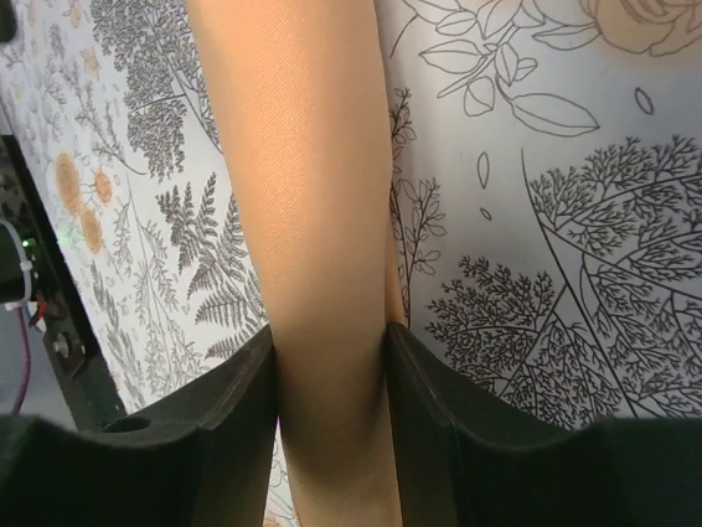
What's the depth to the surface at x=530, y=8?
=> About 11.1 cm from the camera.
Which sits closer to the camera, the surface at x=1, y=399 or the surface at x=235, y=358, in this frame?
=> The surface at x=235, y=358 is closer.
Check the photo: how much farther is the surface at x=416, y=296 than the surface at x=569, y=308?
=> Roughly 2.9 cm.
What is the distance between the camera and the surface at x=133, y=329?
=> Around 28.9 cm.
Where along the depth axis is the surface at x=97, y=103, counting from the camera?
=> 26.5 cm or so.
